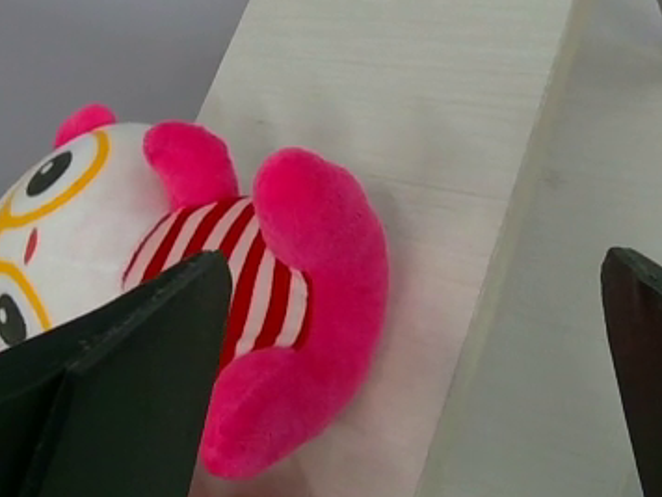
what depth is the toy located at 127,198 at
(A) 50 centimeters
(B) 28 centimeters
B

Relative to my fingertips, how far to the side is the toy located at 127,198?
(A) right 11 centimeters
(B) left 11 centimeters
B

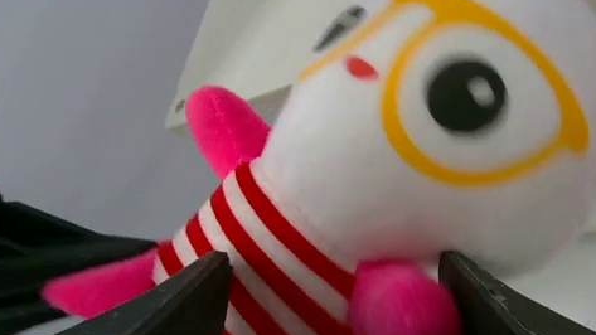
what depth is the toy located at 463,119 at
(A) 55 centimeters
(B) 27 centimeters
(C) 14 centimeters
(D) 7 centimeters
C

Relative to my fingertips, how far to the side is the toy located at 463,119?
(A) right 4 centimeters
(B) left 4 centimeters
A

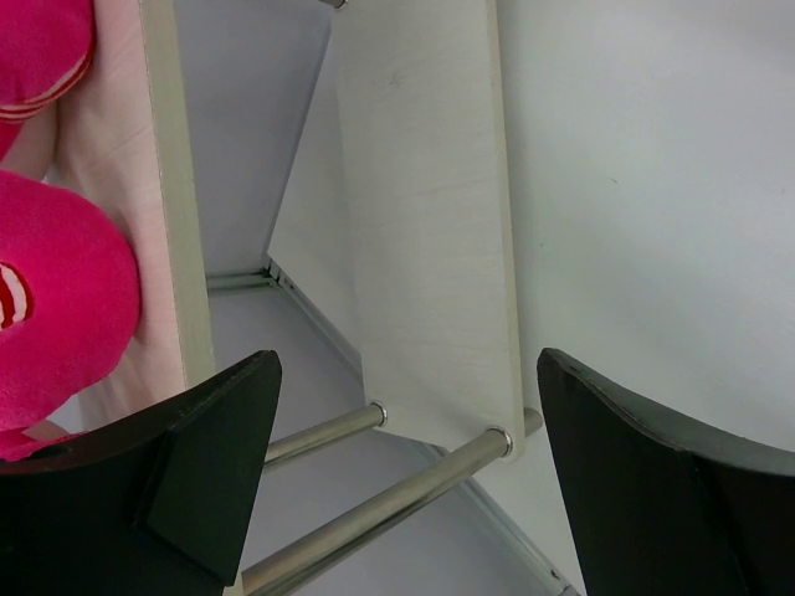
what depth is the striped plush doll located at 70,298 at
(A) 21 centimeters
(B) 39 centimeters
A

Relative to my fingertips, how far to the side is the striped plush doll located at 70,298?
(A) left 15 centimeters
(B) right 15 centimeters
A

